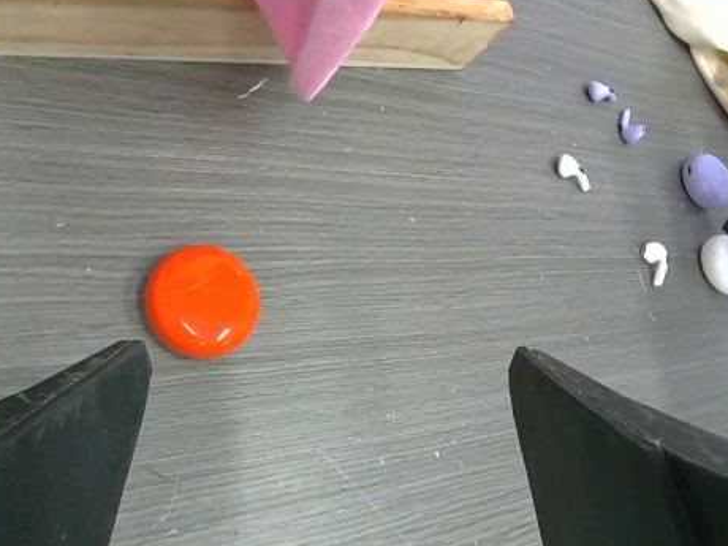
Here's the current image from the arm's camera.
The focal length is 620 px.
**What's the distance between point (431, 162) and point (154, 508), in millimetres? Roughly is fine. Just the number.**
247

**What's the distance between point (663, 140) and point (488, 284), in millimetres? Roughly is fine. Just the number.**
271

**What's the distance between point (374, 363) and point (565, 306), in millimetres? Roughly is fine. Just the number.**
157

**Quick one: how much further out is point (565, 306) than point (154, 508), in millimetres? Roughly is fine. Just the number.**
166

